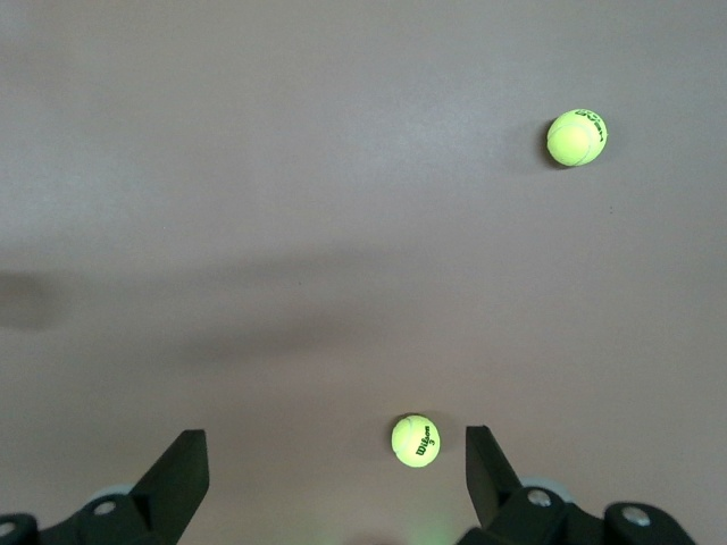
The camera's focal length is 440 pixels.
**How far does the camera sit from the tennis ball at (x=416, y=441)? (Unit: millimetres) A rough figure will do. Leave out the unit.**
600

**Let me know the depth of pixel (x=674, y=224). (Unit: millimetres) A rough figure will do. Leave out the unit.**
592

**Quick one: depth of pixel (x=457, y=27)? (Unit: millimetres) A rough figure will do. Leave out the unit.**
549

**Based on this photo, what's the distance between the tennis ball at (x=416, y=441) and pixel (x=457, y=27)? (Unit: millimetres) A rough figure will do. Leave out the unit.**
543

**Please report the distance between the lens and pixel (x=144, y=194). (Unit: millimetres) A rough figure will do. Leave out the unit.**
591

